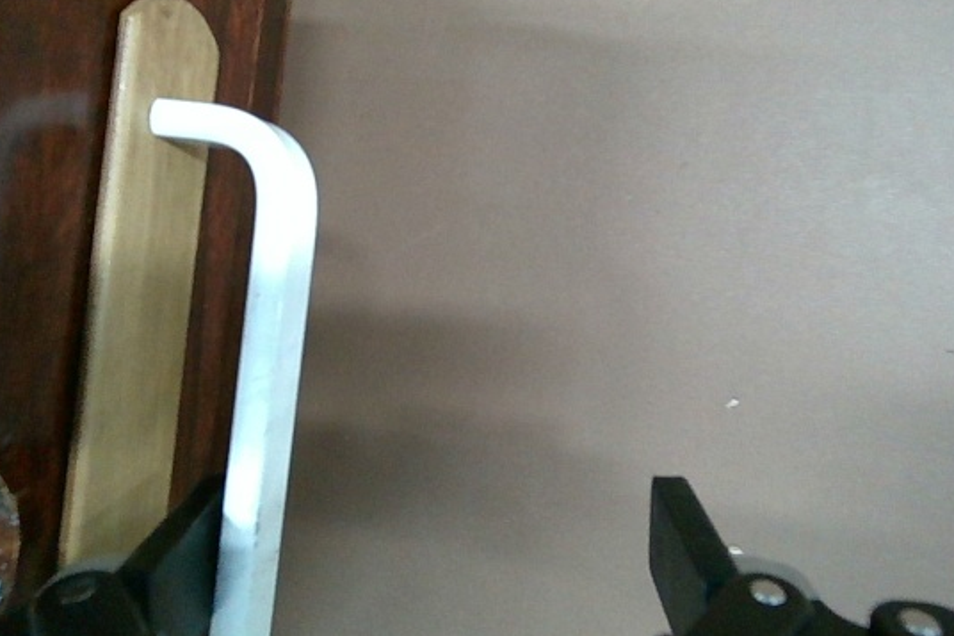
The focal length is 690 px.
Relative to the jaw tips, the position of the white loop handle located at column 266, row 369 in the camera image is higher.
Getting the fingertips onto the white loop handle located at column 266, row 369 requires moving 3.2 centimetres to the left, 4.3 centimetres up and 3.2 centimetres back.
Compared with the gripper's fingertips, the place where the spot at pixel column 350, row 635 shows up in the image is lower.
